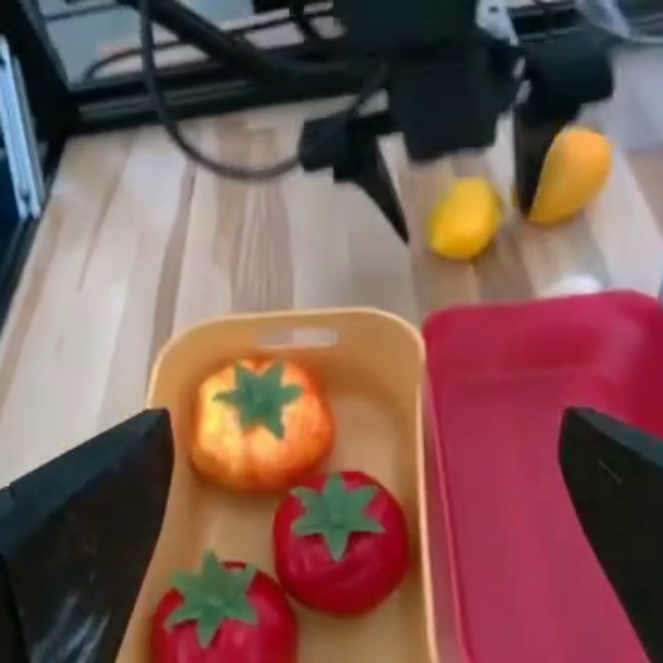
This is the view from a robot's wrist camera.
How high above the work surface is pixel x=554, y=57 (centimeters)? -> 12.7 centimeters
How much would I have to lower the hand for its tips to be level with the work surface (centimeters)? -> 23.4 centimeters
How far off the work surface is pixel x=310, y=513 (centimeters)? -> 6.5 centimeters
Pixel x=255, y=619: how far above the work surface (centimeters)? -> 6.0 centimeters
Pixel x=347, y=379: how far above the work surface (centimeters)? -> 2.2 centimeters
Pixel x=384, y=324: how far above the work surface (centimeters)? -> 7.4 centimeters
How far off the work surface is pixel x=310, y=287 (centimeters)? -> 0.0 centimeters
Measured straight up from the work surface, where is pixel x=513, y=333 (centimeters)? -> 4.2 centimeters
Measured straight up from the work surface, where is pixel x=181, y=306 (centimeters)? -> 0.0 centimeters
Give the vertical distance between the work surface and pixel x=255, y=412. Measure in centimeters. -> 6.4 centimeters
